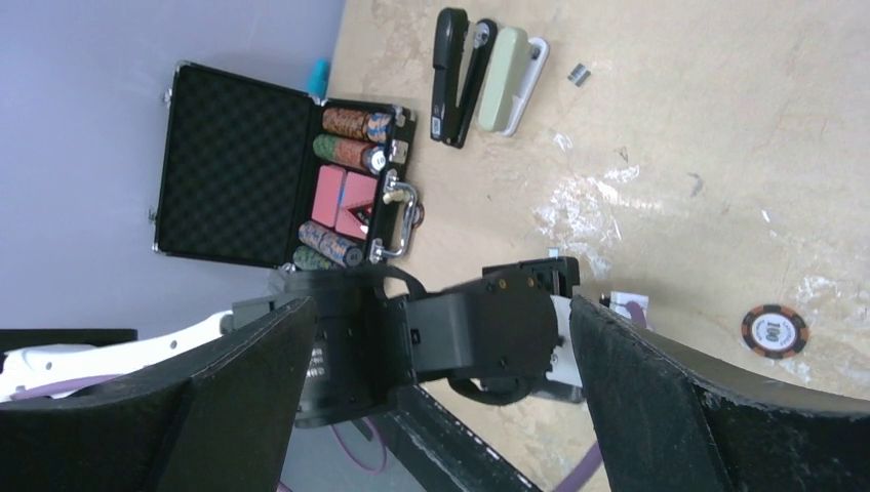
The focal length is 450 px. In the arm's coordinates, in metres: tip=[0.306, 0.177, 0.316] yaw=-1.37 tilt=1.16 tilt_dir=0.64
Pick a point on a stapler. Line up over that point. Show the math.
Stapler: at (520, 53)
Where the gripper would land: (698, 326)
Offset right in the picture ≈ -0.121 m
Offset up in the picture ≈ 0.269 m
Picture right, in the arm's axes = (cos(yaw), sin(yaw)) = (cos(-1.37), sin(-1.37)) = (0.199, -0.980)
Picture up, in the arm's axes = (-sin(yaw), cos(yaw)) = (0.980, 0.199)
Move = offset right × picture right + offset up × picture up = -0.121 × (0.199, -0.980) + 0.269 × (0.980, 0.199) = (0.240, 0.172) m
New position = tip + move = (0.306, 0.177) + (0.240, 0.172) = (0.546, 0.349) m
Distance to move = √(0.240² + 0.172²) = 0.295 m
Lined up already (within 0.02 m)? 0.295 ≥ 0.02, so no
